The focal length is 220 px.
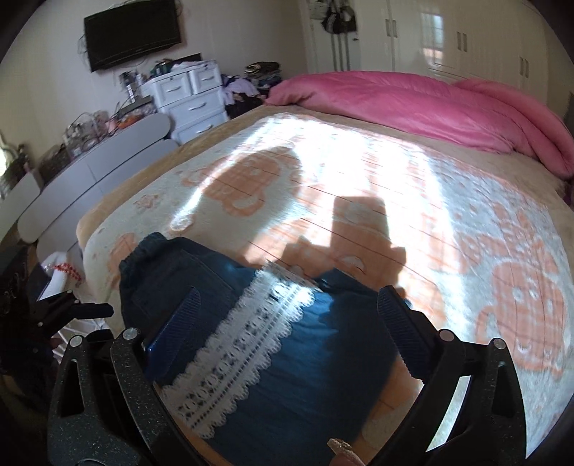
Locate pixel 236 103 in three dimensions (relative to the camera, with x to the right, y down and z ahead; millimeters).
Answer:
(-395, -985, 1515)

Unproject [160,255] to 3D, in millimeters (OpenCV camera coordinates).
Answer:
(-168, 36, 257)

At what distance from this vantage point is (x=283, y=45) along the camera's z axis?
2186 mm

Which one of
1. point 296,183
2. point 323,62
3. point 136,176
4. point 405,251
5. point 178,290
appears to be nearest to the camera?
point 178,290

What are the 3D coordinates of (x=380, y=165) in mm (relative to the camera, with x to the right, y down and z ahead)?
(206, -138, 444)

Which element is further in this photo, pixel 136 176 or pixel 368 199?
pixel 136 176

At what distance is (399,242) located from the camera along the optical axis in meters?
0.288

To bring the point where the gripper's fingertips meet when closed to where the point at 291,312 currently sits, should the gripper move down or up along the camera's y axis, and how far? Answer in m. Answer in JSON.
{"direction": "down", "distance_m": 0.049}

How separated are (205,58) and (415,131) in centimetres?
194.6

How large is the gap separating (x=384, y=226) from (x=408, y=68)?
250.1 centimetres

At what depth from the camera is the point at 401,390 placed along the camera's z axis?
5.89 inches

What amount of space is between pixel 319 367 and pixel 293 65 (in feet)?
11.133

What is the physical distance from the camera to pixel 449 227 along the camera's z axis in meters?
0.290

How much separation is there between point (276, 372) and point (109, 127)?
161.6cm

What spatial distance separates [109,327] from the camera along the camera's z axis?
23.2 centimetres

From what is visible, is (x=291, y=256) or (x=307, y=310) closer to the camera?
(x=307, y=310)

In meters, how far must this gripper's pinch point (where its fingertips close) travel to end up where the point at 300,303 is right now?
0.097

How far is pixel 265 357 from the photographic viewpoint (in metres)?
0.188

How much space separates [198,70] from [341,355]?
5.768 ft

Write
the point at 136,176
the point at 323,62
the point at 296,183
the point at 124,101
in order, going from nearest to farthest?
the point at 296,183
the point at 136,176
the point at 124,101
the point at 323,62

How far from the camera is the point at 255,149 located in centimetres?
56.1

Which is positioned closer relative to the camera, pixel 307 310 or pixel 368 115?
pixel 307 310

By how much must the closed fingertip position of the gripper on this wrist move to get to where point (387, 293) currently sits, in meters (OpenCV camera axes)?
(0.047, -0.005, -0.035)

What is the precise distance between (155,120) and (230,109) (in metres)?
0.650

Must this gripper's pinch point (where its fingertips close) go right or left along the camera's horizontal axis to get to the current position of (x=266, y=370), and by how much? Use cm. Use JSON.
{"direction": "left", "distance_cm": 2.2}

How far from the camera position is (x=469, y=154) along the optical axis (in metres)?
0.485

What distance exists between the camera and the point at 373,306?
0.700ft
